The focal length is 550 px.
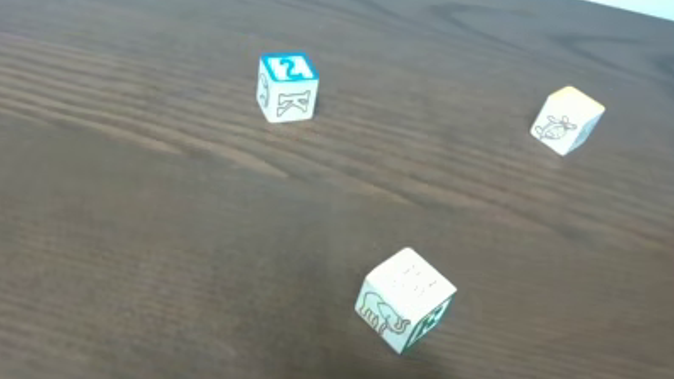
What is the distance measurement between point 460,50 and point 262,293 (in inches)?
11.33

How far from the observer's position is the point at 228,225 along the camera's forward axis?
0.282 metres

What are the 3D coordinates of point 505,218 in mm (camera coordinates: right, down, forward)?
(98, 17, 324)

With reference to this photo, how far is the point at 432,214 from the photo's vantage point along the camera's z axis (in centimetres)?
31.4

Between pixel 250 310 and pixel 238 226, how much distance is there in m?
0.050

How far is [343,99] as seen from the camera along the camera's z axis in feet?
1.242

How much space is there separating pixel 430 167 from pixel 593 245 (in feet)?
0.343

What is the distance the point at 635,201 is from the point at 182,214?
0.281 metres

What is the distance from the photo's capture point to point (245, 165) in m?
0.316

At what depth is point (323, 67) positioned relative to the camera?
1.318 ft

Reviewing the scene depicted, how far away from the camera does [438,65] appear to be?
0.431 meters

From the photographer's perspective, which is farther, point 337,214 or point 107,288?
point 337,214

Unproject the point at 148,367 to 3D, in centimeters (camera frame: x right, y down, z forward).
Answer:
(-7.8, 7.4, 22.1)

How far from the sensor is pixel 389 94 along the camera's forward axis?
15.48 inches

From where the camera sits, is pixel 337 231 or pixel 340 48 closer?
pixel 337 231

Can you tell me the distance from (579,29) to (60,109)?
0.445m

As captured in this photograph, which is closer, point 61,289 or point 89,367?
point 89,367

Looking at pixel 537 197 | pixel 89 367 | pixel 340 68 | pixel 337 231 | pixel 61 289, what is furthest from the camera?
pixel 340 68

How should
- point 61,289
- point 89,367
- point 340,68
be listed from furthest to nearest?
point 340,68 > point 61,289 > point 89,367

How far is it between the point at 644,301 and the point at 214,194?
23.9cm

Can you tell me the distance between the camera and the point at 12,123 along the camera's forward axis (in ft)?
1.007

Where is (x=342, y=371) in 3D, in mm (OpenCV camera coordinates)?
(2, 79, 236)

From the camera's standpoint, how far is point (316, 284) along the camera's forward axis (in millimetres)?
266
